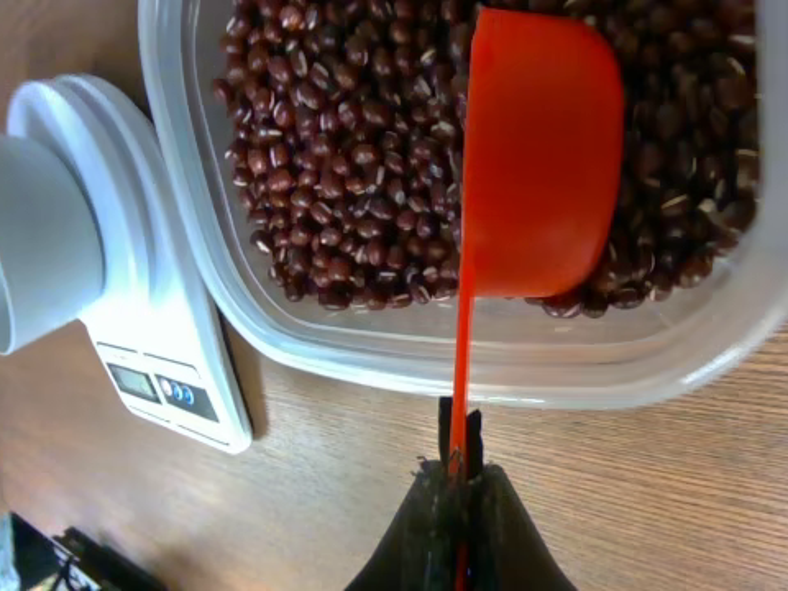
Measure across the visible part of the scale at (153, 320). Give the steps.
Actual span ≈ 22.1 cm
Opposite edges: (60, 77), (200, 440)
Span in the image = sqrt((200 - 60)^2 + (440 - 77)^2) = 389 px
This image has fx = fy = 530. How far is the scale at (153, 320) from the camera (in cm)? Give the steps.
Distance from the camera = focal length * actual span / span in the image = 530 * 22.1 / 389 = 30.1 cm
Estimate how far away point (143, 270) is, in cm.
27.7
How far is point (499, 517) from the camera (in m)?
0.070
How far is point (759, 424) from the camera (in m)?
0.153
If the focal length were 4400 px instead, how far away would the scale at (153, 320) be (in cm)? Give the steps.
Distance from the camera = focal length * actual span / span in the image = 4400 * 22.1 / 389 = 250.0 cm
